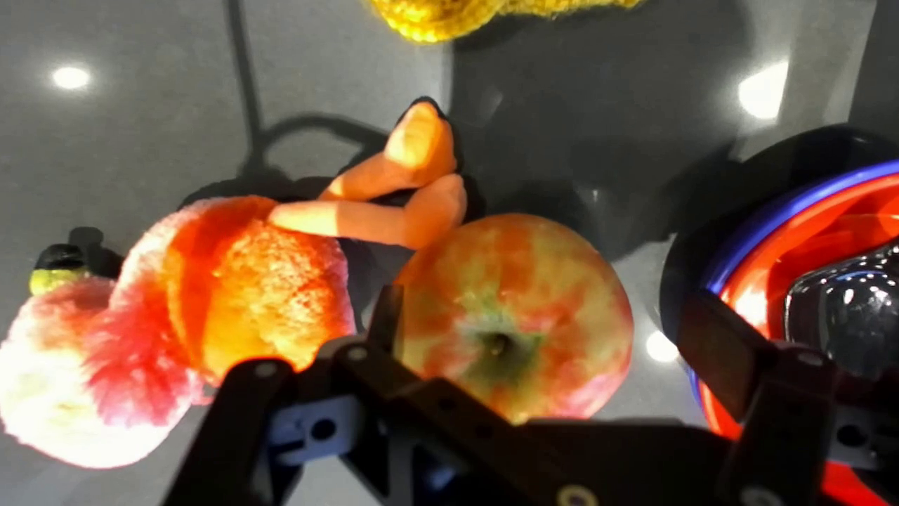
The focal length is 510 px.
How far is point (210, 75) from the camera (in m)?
0.22
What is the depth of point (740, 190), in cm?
21.6
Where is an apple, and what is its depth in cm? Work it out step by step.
Location: (516, 320)
Opposite edges: (410, 259), (627, 369)
Span in the image = √((627 - 410)² + (369 - 259)²) = 243 px
Actual span ≈ 8.2 cm
Distance = focal length × actual span / span in the image = 510 × 8.2 / 243 = 17.2 cm
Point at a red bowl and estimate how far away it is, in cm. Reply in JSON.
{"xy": [847, 225], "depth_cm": 19.5}
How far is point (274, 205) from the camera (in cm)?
21.1
